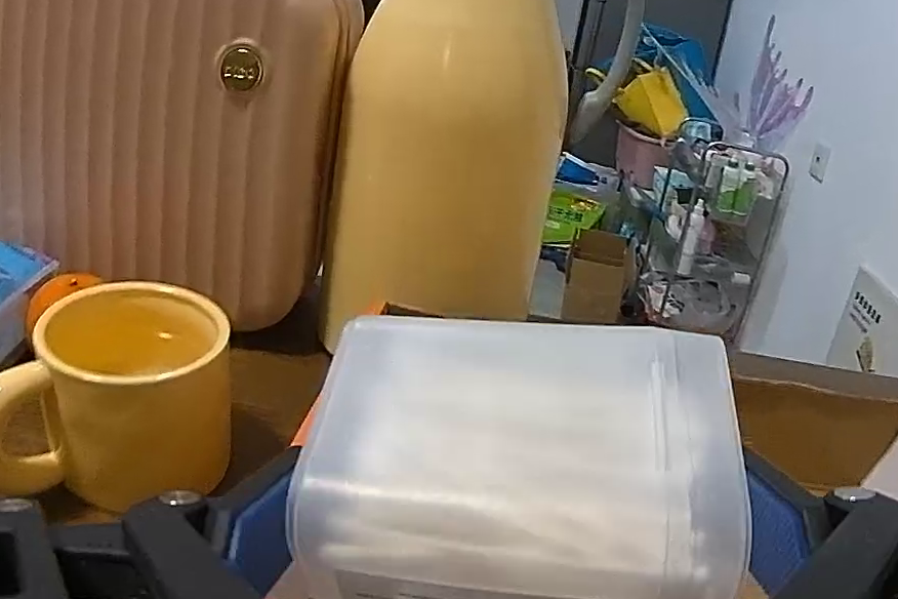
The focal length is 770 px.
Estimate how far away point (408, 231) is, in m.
0.44
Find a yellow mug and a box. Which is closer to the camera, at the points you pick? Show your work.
Yellow mug: pixel (132, 383), depth ~ 28.2 cm
Box: pixel (600, 263), depth ~ 217.4 cm
Compare the depths: 28.2 < 217.4
Closer: yellow mug
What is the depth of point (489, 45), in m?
0.41
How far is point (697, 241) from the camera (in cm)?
206.3
